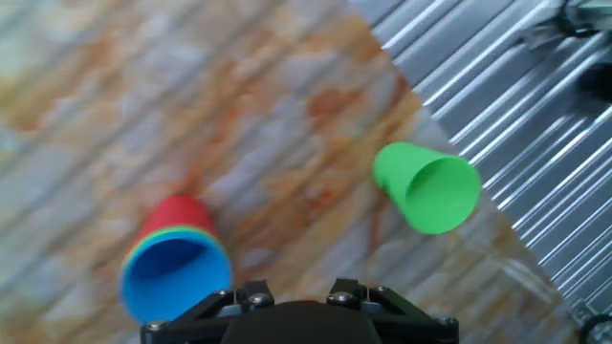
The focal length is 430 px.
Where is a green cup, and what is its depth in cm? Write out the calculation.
Pixel: (427, 180)
Opposite edges: (397, 142), (463, 221)
Size in pixels = √((463 − 397)² + (221 − 142)²) = 103 px
Real size ≈ 9.8 cm
Distance = focal length × real size ÷ size in pixels = 430 × 9.8 ÷ 103 = 40.9 cm
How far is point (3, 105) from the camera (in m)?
0.348
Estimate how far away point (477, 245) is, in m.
0.531
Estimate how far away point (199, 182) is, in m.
0.411
